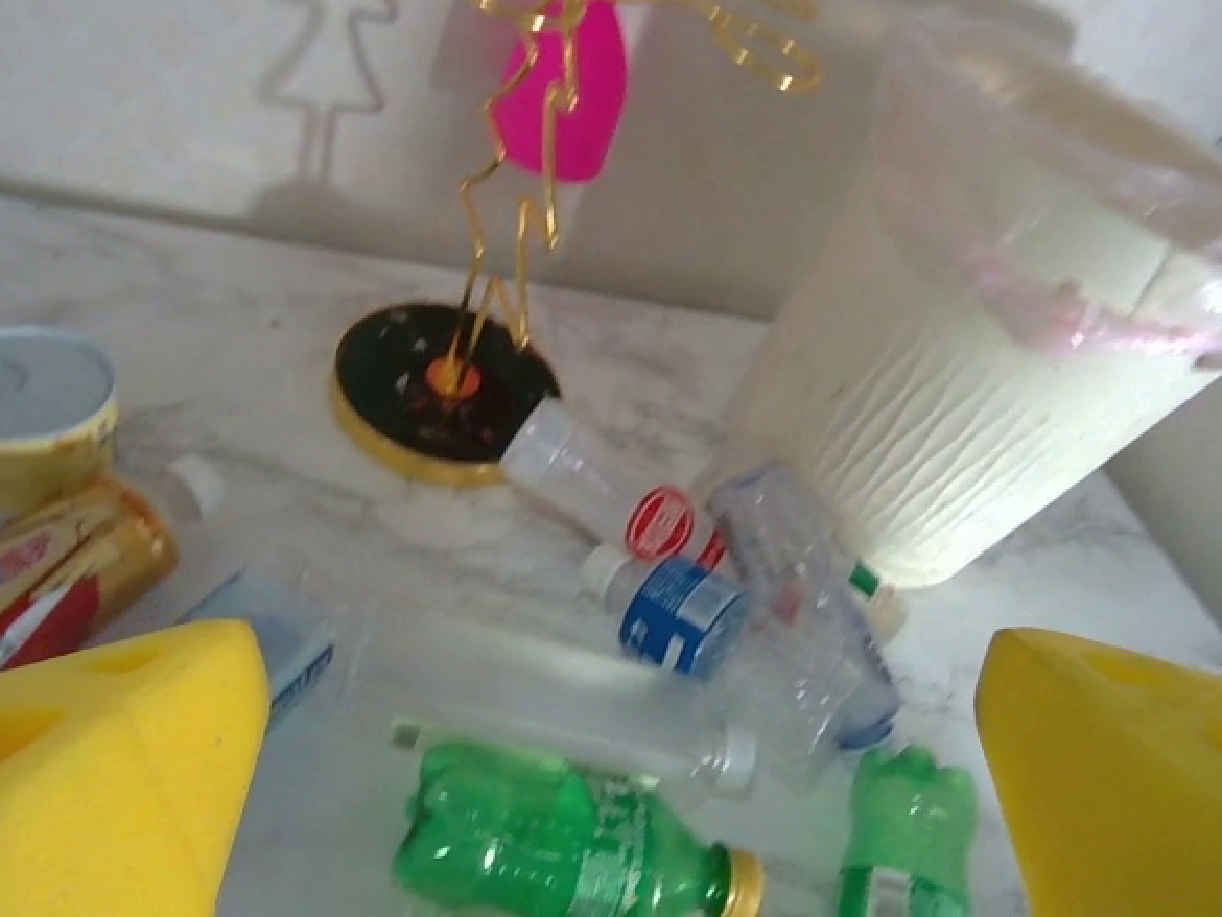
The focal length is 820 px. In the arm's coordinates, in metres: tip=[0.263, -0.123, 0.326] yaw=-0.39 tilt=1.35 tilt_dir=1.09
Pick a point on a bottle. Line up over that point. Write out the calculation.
Bottle: pixel (521, 834)
Spot straight below the gripper: below the picture
Error right in the picture: about 0.058 m
Error up in the picture: about 0.075 m
Picture right, in the arm's axes = (cos(yaw), sin(yaw)) = (cos(-0.39), sin(-0.39)) = (0.925, -0.380)
Picture up, in the arm's axes = (-sin(yaw), cos(yaw)) = (0.380, 0.925)
Move = error right * picture right + error up * picture up = 0.058 * (0.925, -0.380) + 0.075 * (0.380, 0.925) = (0.082, 0.047) m
New position = tip + move = (0.263, -0.123) + (0.082, 0.047) = (0.345, -0.076) m
Distance to move = sqrt(0.082^2 + 0.047^2) = 0.095 m
Lined up to begin with (within 0.02 m)? 0.095 >= 0.02, so no
